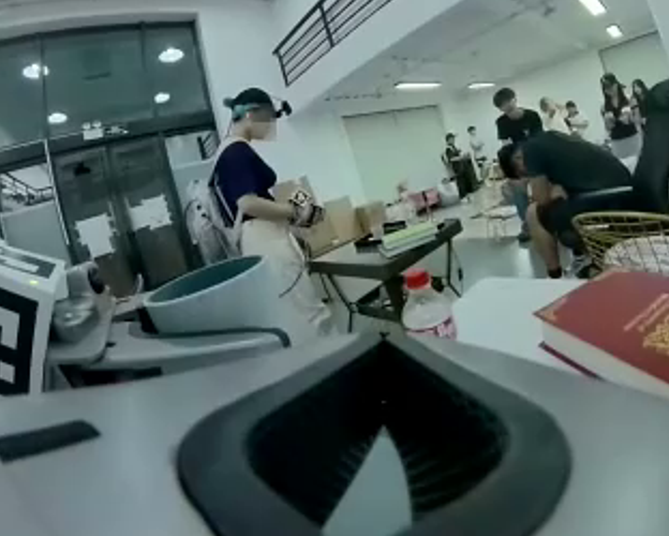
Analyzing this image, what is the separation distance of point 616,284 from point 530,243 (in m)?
2.751

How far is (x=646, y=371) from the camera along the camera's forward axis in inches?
8.66

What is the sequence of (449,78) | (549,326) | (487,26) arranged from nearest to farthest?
(549,326)
(487,26)
(449,78)

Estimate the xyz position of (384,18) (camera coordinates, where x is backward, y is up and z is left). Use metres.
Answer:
(-2.920, 2.798, -0.511)

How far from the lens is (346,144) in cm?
610.6

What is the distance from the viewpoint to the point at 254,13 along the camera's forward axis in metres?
4.721

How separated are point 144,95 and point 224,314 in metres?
5.826

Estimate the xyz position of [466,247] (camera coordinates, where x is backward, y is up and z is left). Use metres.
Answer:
(-3.260, 0.175, -1.382)

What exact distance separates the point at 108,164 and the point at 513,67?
732.9 cm

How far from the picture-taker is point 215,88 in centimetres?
470.0

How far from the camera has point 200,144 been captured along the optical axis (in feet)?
16.276

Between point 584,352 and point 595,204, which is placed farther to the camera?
point 595,204

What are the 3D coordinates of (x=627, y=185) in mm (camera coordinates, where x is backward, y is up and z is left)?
(-1111, 305, -1347)

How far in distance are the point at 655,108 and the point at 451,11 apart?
89.71 inches

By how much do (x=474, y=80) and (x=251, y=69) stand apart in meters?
4.313

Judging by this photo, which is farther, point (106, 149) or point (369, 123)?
point (369, 123)

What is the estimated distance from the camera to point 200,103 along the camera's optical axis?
16.004 ft

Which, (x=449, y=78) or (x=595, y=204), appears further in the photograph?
(x=449, y=78)

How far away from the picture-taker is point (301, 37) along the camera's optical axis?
439.7 centimetres

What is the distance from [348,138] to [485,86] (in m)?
3.259

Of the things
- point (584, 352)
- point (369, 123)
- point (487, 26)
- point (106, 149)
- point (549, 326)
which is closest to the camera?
point (584, 352)

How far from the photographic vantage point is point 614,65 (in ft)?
12.828

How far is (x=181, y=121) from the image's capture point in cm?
472.0
